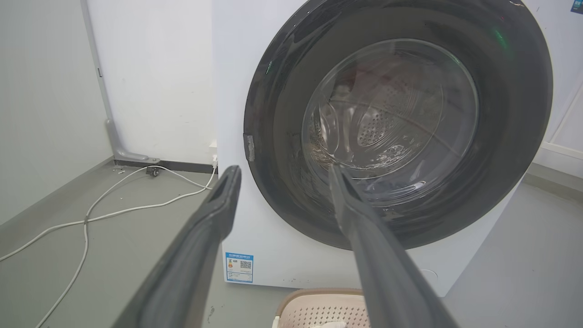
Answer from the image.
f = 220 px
How far does the camera sit from the spot at (156, 171)? Use inches. Its depth is about 44.7in.
Is it the case that the spot at (143, 166) is closer to the camera than the spot at (111, 260)? (Y/N) N
Tell me the distance between the spot at (111, 260) and the spot at (390, 99). Use inches. They're about 35.5in apart.
